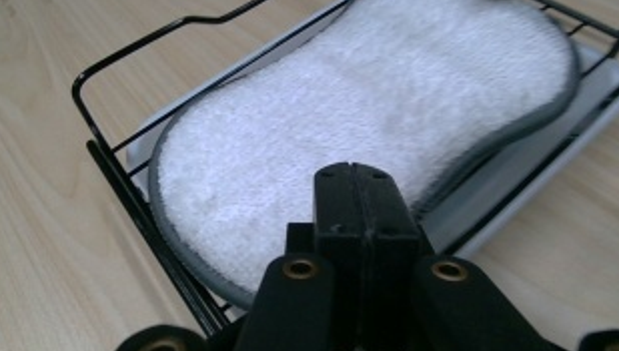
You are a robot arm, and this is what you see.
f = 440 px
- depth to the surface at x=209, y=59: 253 millimeters
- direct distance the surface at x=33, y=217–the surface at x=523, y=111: 217 millimeters
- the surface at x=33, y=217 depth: 206 millimeters
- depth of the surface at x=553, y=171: 175 millimeters
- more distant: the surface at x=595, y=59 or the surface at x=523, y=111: the surface at x=595, y=59
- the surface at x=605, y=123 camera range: 183 millimeters
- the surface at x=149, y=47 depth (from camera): 266 millimeters
